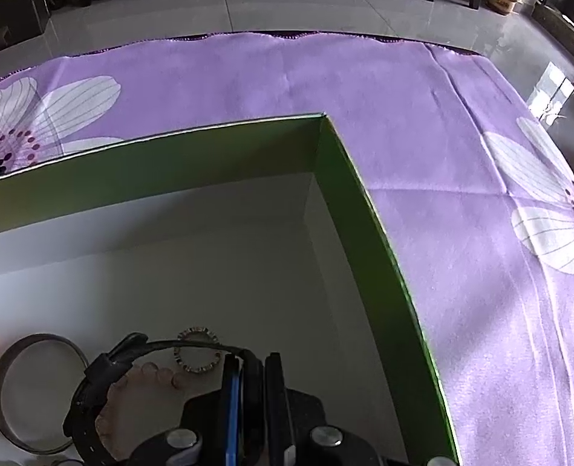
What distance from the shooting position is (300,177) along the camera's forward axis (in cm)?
17.4

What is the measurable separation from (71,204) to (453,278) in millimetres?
201

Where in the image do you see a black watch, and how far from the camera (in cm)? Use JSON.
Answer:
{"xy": [97, 398], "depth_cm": 10.6}

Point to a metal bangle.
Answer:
[30, 340]

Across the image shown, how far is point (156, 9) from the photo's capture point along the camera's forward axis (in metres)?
1.21

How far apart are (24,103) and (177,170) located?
22.4cm

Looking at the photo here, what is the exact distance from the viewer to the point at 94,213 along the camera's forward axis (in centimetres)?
15.4

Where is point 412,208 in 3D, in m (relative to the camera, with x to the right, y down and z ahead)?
(0.077, -0.016, 0.221)

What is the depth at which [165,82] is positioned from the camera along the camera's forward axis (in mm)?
267

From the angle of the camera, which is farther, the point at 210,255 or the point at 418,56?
the point at 418,56

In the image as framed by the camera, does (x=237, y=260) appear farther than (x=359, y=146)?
No

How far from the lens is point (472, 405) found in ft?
0.53

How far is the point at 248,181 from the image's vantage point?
0.550ft

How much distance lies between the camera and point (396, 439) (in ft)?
0.39

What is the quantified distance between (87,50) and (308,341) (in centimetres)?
133.0

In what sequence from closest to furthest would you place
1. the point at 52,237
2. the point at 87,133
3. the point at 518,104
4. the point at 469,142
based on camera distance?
the point at 52,237, the point at 87,133, the point at 469,142, the point at 518,104

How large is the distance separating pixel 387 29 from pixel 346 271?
4.709 feet

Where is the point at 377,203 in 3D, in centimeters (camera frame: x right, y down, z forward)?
(5.4, -1.8, 22.0)

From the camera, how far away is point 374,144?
24.8 cm
